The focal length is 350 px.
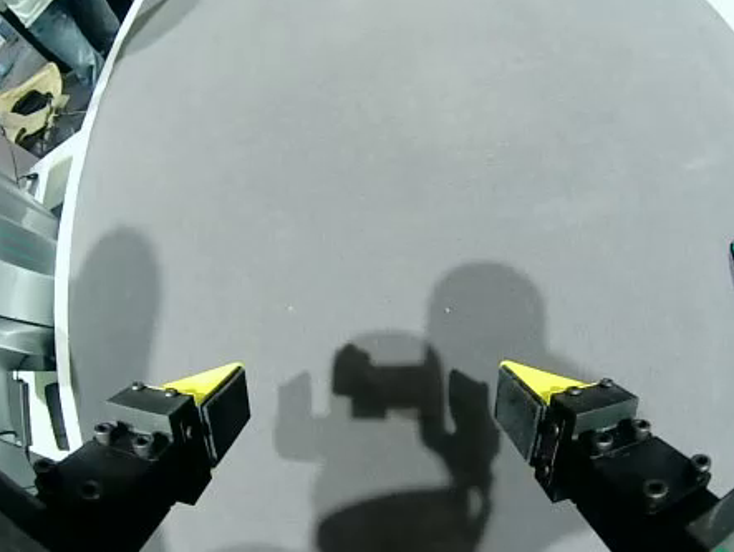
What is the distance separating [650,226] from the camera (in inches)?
7.64

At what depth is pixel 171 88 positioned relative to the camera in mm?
294

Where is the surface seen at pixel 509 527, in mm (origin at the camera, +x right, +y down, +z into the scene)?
(91, 167, 172)

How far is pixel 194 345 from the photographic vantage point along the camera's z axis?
0.230 m

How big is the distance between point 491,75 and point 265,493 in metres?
0.356

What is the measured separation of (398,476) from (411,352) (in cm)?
8.1

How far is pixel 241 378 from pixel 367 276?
0.129 metres

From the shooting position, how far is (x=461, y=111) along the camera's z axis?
23.4cm

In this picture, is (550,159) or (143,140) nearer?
(550,159)

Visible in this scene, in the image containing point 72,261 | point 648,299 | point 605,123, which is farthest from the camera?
point 72,261

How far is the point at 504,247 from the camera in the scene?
21.0cm

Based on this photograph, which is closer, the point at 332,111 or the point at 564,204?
the point at 564,204

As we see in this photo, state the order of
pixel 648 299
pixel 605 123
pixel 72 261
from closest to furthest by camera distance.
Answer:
pixel 648 299, pixel 605 123, pixel 72 261

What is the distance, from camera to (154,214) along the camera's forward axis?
0.853 ft

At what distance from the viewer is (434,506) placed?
7.24 inches

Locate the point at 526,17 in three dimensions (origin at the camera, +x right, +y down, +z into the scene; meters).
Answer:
(0.157, -0.247, 0.246)

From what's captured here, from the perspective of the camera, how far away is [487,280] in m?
0.208

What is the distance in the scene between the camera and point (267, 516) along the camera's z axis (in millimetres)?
197

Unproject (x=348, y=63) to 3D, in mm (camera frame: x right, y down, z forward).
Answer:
(-16, -180, 260)

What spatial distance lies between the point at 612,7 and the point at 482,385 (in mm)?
428

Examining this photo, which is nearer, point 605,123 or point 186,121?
point 605,123

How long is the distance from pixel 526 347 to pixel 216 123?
0.301m

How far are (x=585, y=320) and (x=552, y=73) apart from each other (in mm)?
203
